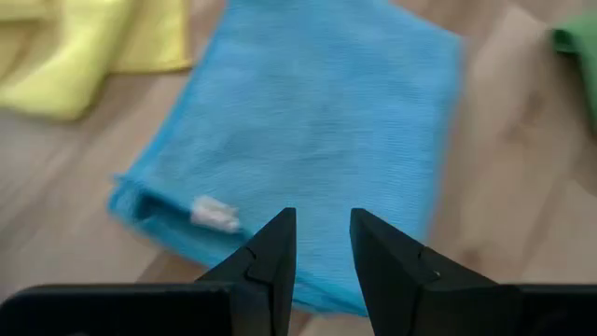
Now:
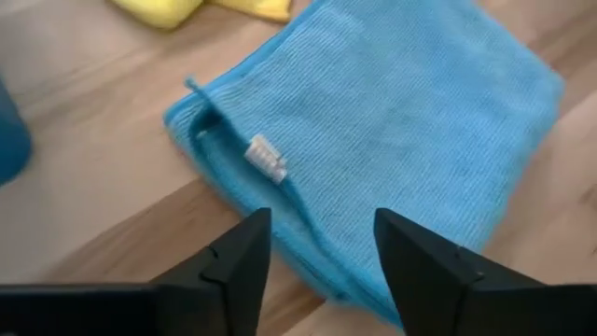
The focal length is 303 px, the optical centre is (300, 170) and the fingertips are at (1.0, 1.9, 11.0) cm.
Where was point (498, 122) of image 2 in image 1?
[412, 103]
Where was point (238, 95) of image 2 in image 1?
[167, 163]
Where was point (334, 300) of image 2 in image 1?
[318, 313]
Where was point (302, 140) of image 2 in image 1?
[244, 182]
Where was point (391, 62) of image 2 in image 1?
[300, 75]
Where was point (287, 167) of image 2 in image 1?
[237, 216]
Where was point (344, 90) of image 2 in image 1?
[267, 118]
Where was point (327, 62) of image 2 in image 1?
[243, 96]
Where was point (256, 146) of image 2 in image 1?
[200, 207]
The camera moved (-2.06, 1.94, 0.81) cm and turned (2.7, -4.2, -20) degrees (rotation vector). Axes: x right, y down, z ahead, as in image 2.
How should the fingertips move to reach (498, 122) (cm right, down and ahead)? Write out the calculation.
Match in image 1: (412, 103)
Lens distortion: small
Corrected for the turn = (412, 103) rotated by (-2.7, 4.2, 20) degrees = (451, 163)
Parallax in x = 451 − 498 = -47 px
Pixels from centre = 451 − 300 = 151 px
Depth = (focal length × move right − pixels from centre × move ahead) ÷ parallax = (303 × (-2.06) − 151 × 0.81) ÷ (-47) = (-624.18 − 122.31) ÷ (-47) = -746.49 ÷ (-47) = 15.9 cm
Right of the camera = (x − centre x) × depth ÷ focal length = (498 − 300) × 15.9 ÷ 303 = 10.4 cm
Down from the camera = (y − centre y) × depth ÷ focal length = (122 − 170) × 15.9 ÷ 303 = -2.5 cm
Offset = (right, down, depth) − fingertips = (10.4, -2.5, 15.9) − (1.0, 1.9, 11.0) = (9.4, -4.4, 4.9) cm
Between the fingers? no
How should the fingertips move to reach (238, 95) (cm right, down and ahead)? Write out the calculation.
Match in image 1: (167, 163)
Lens distortion: small
Corrected for the turn = (167, 163) rotated by (-2.7, 4.2, 20) degrees = (200, 137)
Parallax in y = 137 − 95 = 42 px
Pixels from centre = 137 − 170 = -33 px
Depth = (focal length × move down − pixels from centre × move ahead) ÷ parallax = (303 × 1.94 − (-33) × 0.81) ÷ 42 = (587.82 − (-26.73)) ÷ 42 = 614.55 ÷ 42 = 14.6 cm
Right of the camera = (x − centre x) × depth ÷ focal length = (238 − 300) × 14.6 ÷ 303 = -3.0 cm
Down from the camera = (y − centre y) × depth ÷ focal length = (95 − 170) × 14.6 ÷ 303 = -3.6 cm
Offset = (right, down, depth) − fingertips = (-3.0, -3.6, 14.6) − (1.0, 1.9, 11.0) = (-4.0, -5.5, 3.6) cm
Between the fingers? no
